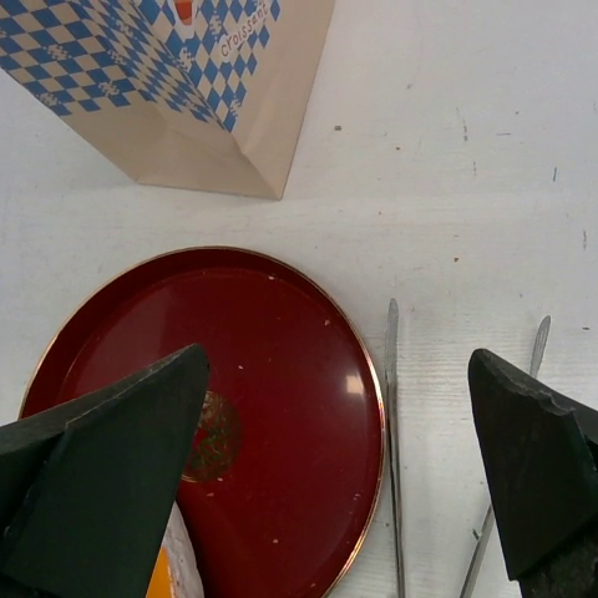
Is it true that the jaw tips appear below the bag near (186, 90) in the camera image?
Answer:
yes
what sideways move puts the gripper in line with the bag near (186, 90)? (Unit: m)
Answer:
left: 0.100
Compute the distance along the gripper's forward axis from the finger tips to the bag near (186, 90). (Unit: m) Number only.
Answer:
0.210
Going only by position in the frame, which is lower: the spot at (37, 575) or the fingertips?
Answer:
the spot at (37, 575)
